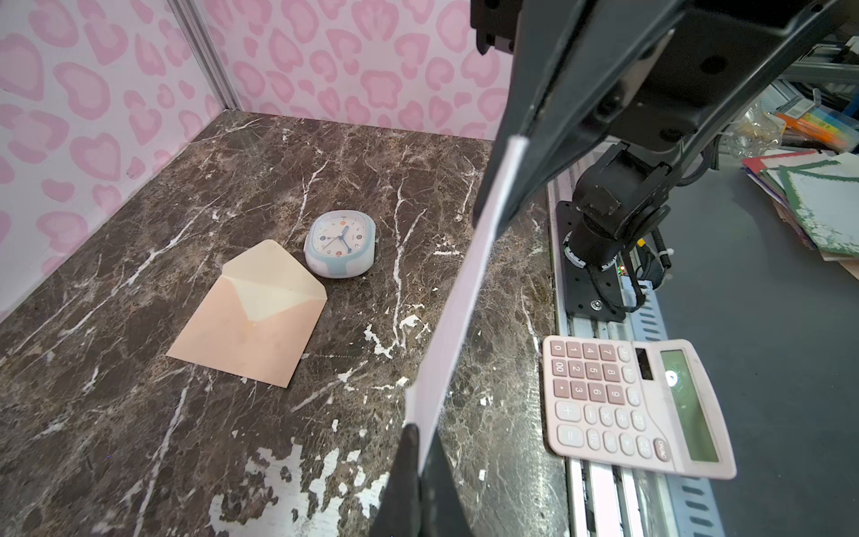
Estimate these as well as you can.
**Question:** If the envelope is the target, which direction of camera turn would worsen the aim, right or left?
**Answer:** right

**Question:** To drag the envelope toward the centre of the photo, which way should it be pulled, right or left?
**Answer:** right

